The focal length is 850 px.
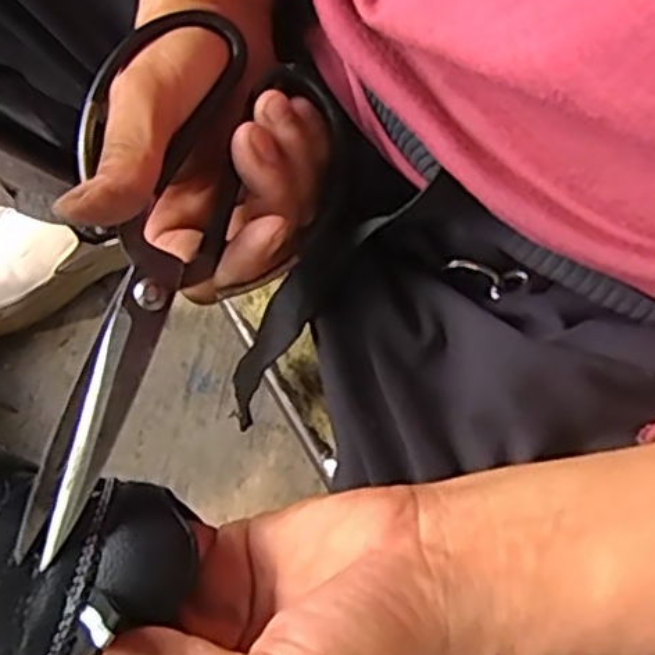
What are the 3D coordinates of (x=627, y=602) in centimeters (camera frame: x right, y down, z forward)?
(8.1, 7.5, 26.8)

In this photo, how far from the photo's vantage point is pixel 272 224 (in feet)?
0.970

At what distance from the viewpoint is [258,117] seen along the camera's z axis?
313mm

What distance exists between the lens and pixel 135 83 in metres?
0.292

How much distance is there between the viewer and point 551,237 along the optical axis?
0.293 metres

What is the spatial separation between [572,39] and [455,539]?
0.499ft

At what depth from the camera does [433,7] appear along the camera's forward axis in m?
0.278

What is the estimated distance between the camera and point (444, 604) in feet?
0.873

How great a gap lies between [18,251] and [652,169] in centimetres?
49.7

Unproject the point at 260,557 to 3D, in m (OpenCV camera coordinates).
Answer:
(-0.025, 0.079, 0.310)

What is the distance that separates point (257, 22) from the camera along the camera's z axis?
350 mm

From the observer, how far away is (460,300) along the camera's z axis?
1.109ft

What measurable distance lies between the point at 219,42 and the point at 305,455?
0.432 m

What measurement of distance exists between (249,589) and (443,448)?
0.087 m

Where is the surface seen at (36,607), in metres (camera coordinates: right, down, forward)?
(-0.092, 0.087, 0.269)

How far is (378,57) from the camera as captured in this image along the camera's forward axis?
0.300m
